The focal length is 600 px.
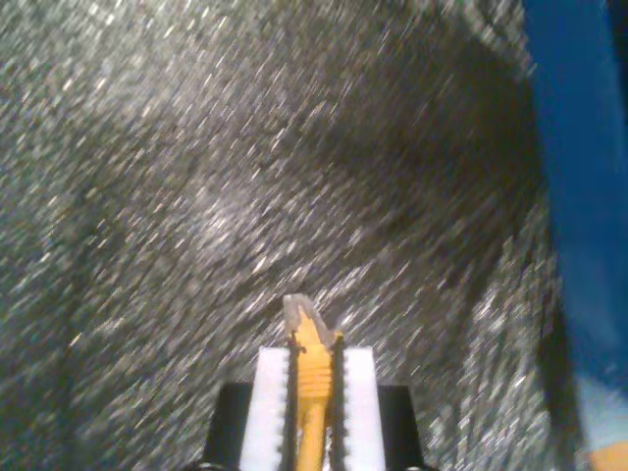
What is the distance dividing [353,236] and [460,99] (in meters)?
0.09

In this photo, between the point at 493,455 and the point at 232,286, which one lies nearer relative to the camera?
the point at 232,286

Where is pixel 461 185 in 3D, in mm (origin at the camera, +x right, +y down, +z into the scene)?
(75, -26, 322)

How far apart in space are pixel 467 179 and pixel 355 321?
9.7 centimetres

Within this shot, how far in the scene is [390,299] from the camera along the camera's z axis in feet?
1.03

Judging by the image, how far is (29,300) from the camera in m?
0.27

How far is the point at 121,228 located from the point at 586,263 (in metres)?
0.23

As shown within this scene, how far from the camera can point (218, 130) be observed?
11.53 inches

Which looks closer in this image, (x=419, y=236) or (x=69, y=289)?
(x=69, y=289)

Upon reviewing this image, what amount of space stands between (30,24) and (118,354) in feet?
0.51

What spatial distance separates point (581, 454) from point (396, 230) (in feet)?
0.55

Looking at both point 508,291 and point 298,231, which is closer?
point 298,231

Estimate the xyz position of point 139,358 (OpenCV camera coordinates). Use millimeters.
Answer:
(-86, 59, 285)

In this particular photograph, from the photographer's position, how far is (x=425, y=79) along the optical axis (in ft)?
1.04

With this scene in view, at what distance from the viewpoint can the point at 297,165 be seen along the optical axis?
0.30 metres

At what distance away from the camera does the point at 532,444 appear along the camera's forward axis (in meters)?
0.33

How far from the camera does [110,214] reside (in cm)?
28.3

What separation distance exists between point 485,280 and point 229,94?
166 mm

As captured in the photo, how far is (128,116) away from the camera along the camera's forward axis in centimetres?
28.3

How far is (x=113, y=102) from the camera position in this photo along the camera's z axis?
0.28 meters

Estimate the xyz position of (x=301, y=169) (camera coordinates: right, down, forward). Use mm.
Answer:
(-10, -33, 302)
